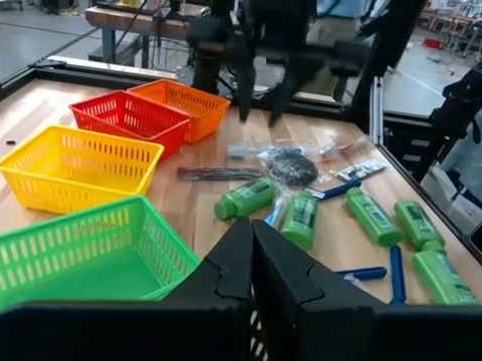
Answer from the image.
Would the bottle at 386,235 go between two walls 2 cm apart? (Y/N) Answer: N
How long is the bottle at 386,235? Answer: 9.7 cm
Length of the straight line joining the green basket at 107,252 and the bottle at 386,235? Answer: 32.8 cm
